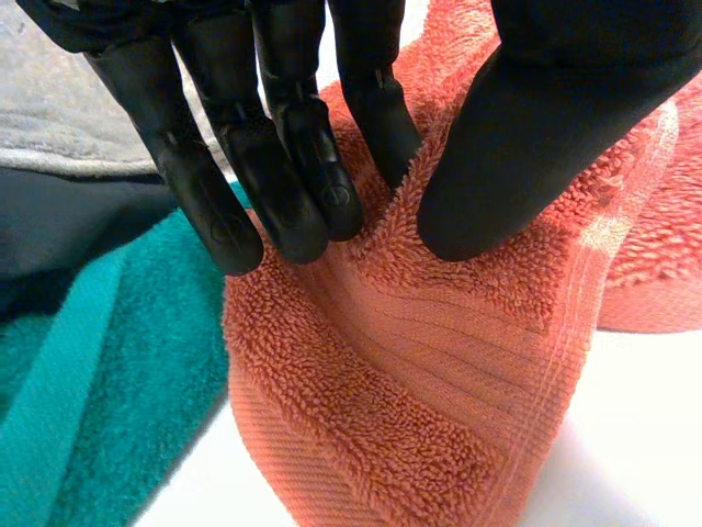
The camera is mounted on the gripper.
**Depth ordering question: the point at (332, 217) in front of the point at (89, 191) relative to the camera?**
Yes.

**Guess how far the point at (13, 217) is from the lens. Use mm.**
Around 162 millimeters.

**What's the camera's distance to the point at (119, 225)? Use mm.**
Around 185 millimeters.

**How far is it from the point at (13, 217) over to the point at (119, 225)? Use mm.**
Around 36 millimeters.

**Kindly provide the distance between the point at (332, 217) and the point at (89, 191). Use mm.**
Around 120 millimeters.

